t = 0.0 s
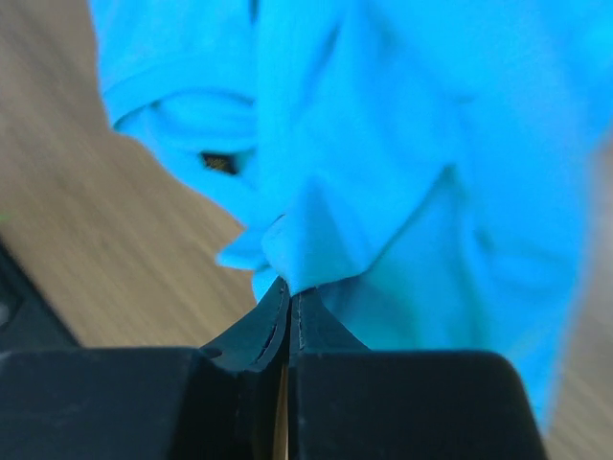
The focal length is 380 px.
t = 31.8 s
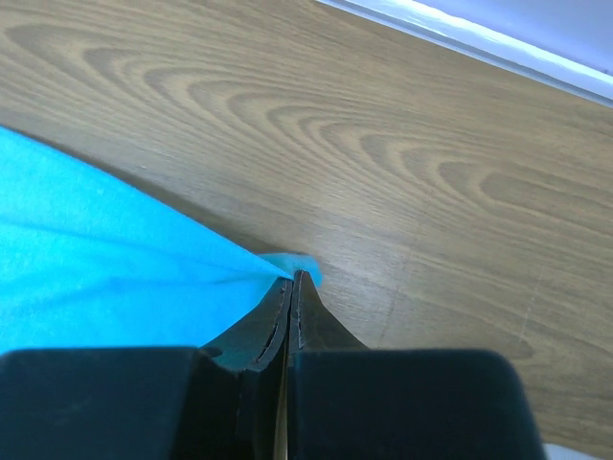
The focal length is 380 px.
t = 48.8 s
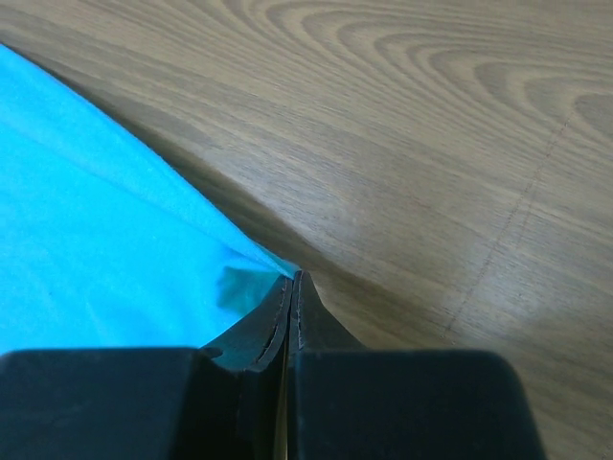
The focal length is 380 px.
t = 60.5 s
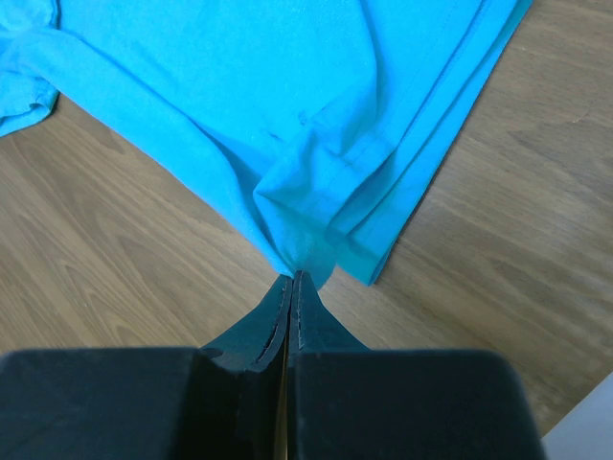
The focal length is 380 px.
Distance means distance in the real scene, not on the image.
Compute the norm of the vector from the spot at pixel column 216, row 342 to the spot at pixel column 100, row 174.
31.1 centimetres.
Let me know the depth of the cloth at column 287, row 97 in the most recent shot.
23.8 centimetres.
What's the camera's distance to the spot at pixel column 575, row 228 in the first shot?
14.5 centimetres.
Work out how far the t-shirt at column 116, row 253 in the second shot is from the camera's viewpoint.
16.8 centimetres.
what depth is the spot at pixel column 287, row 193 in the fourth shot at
21.7 centimetres.
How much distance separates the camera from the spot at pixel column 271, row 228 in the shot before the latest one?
18.9 centimetres.
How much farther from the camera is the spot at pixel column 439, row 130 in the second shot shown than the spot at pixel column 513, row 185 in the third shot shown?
3.3 centimetres.
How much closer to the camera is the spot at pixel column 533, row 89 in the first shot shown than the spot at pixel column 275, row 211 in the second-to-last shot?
5.4 centimetres.
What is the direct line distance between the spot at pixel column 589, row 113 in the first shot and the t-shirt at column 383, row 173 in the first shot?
7.6 centimetres.
